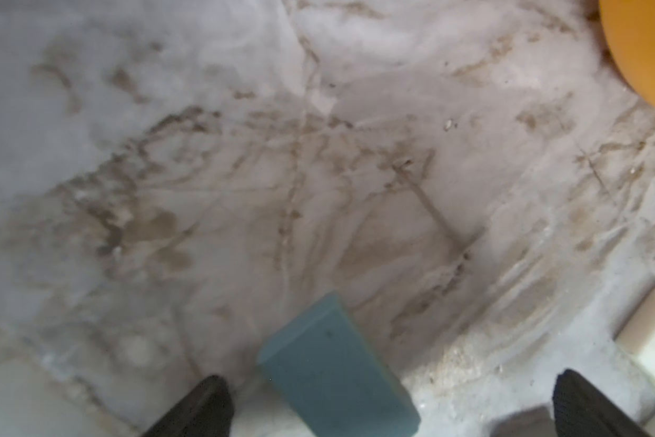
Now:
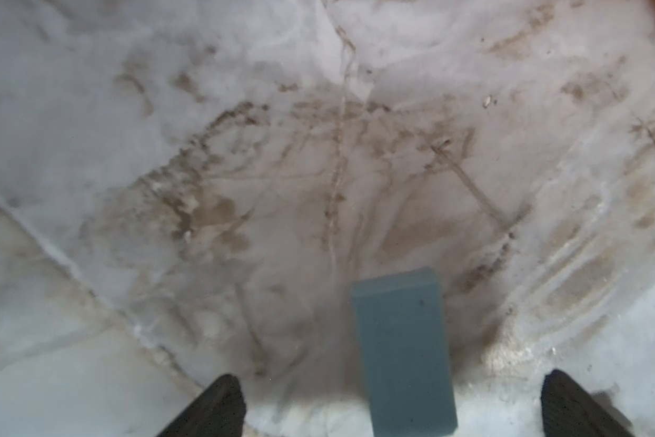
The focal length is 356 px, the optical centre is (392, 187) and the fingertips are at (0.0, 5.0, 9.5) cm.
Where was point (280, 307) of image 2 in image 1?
[224, 330]
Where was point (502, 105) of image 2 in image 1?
[462, 129]
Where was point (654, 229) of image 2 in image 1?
[591, 252]
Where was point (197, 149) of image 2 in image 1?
[133, 155]
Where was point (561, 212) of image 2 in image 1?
[512, 235]
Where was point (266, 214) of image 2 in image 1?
[212, 229]
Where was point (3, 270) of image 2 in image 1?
out of view
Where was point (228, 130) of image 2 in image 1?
[172, 137]
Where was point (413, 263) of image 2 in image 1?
[369, 284]
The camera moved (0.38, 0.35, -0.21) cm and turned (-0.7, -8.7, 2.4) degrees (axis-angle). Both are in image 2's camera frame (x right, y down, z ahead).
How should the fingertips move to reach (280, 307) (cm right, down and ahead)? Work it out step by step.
Match in image 1: (224, 330)
Lens distortion: small
With the camera's turn undone = (224, 330) rotated by (0.7, 8.7, -2.4) degrees = (292, 323)
Disparity in y = 323 - 307 = 16 px
Pixels from centre = 323 - 187 = 136 px
Depth = (focal length * move down - pixels from centre * move ahead) / disparity = (356 * 0.35 - 136 * (-0.21)) / 16 = (124.6 - (-28.56)) / 16 = 153.16 / 16 = 9.6 cm
Right of the camera ≈ -3.0 cm
Down from the camera ≈ 3.0 cm
From the fingertips = (right, down, depth) - fingertips = (-3.0, 3.0, 9.6) - (0.0, 5.0, 9.5) = (-3.0, -2.0, 0.1) cm
Between the fingers? maybe
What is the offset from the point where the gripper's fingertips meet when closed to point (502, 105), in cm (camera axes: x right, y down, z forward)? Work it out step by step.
Match in image 1: (462, 129)
Lens distortion: small
With the camera's turn undone = (462, 129) rotated by (0.7, 8.7, -2.4) degrees = (518, 118)
Disparity in x = 518 - 502 = 16 px
Pixels from centre = 518 - 392 = 126 px
Depth = (focal length * move right - pixels from centre * move ahead) / disparity = (356 * 0.38 - 126 * (-0.21)) / 16 = (135.28 - (-26.46)) / 16 = 161.74 / 16 = 10.1 cm
Right of the camera = (x - centre x) * depth / focal length = (502 - 392) * 10.1 / 356 = 3.1 cm
Down from the camera = (y - centre y) * depth / focal length = (105 - 187) * 10.1 / 356 = -2.3 cm
From the fingertips = (right, down, depth) - fingertips = (3.1, -2.3, 10.1) - (0.0, 5.0, 9.5) = (3.1, -7.3, 0.6) cm
Between the fingers? no
